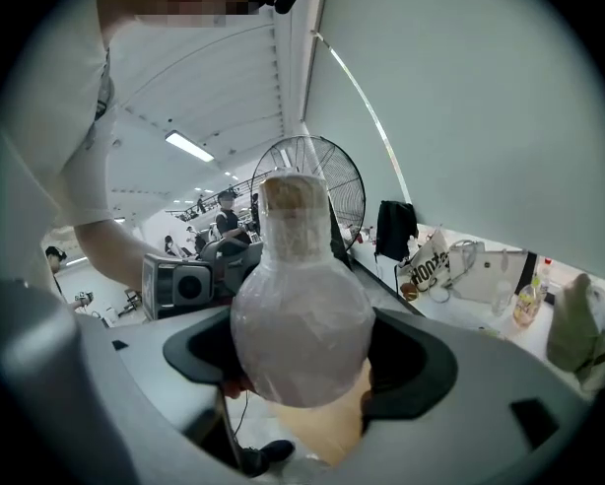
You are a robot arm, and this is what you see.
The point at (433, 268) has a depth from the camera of 0.71 m.
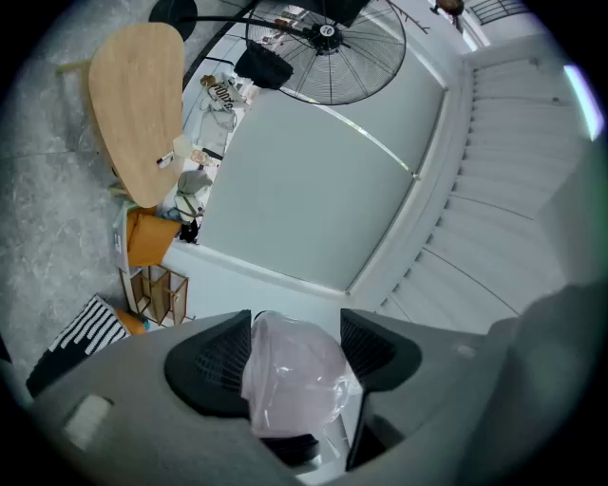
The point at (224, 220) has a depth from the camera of 1.33 m.
